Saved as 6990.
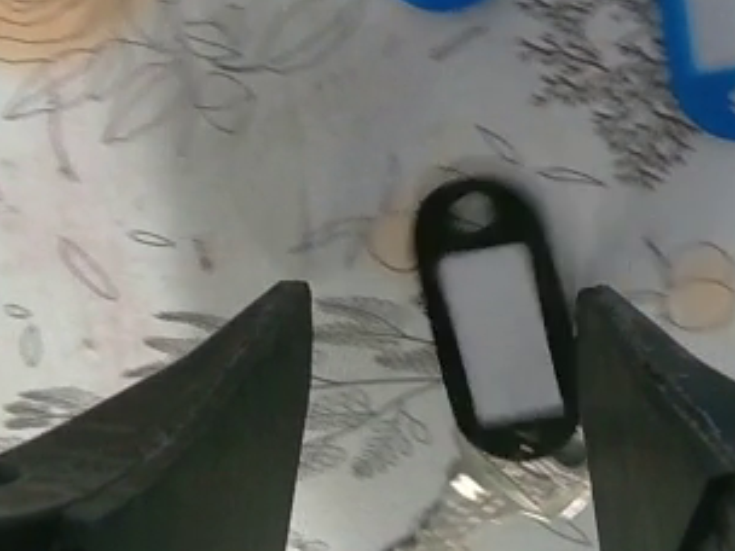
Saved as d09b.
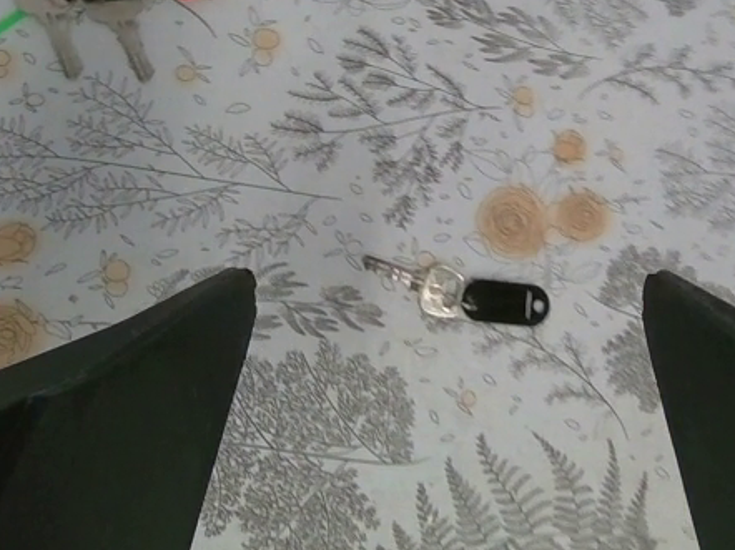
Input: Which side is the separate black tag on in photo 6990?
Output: Right.
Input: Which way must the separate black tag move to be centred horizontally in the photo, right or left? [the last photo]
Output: Left.
